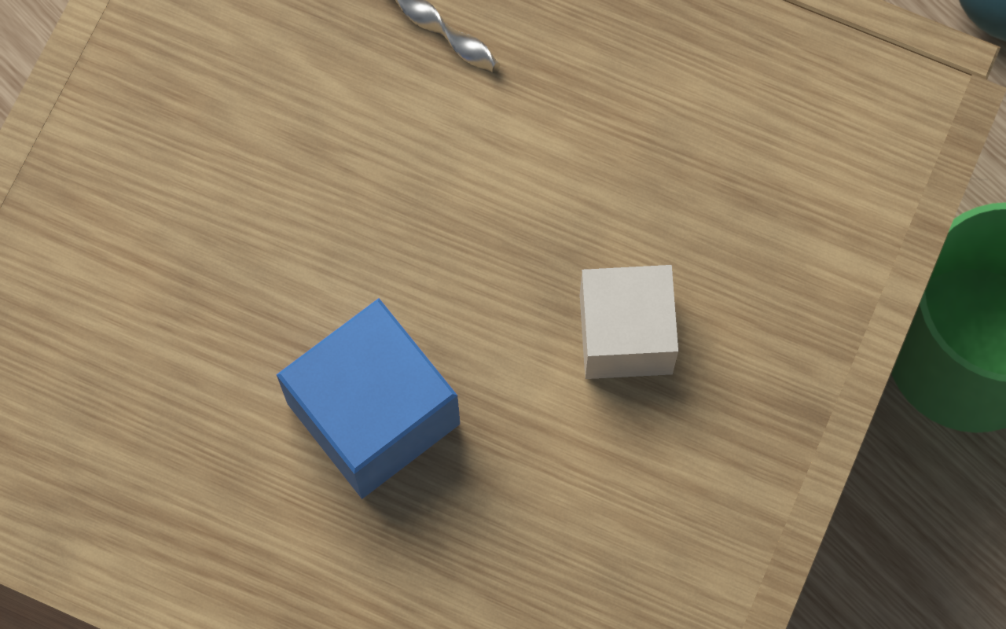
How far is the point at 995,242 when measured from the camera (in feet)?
3.563

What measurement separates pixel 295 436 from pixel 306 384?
4.4cm

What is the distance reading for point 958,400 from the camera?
3.494ft

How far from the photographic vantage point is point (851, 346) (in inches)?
32.50

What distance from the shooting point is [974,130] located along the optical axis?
84.7 centimetres

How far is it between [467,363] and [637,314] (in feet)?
0.216

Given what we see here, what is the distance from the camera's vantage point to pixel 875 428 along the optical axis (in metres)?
1.109

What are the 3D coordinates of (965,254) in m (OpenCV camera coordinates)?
(0.214, -0.028, 1.102)

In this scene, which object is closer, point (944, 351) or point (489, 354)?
point (489, 354)

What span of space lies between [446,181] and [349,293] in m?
0.054

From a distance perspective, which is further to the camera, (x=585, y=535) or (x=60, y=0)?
(x=60, y=0)

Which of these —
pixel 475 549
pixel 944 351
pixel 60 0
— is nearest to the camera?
pixel 475 549

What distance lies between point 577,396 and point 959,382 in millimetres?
281

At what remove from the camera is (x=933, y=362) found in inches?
41.16

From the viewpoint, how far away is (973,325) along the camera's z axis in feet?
3.669

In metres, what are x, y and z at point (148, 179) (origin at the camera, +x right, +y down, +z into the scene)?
(-0.125, -0.048, 0.844)

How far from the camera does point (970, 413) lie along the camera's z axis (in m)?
1.078

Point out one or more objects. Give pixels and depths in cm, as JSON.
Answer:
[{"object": "cube", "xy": [628, 321], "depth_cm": 79.7}]
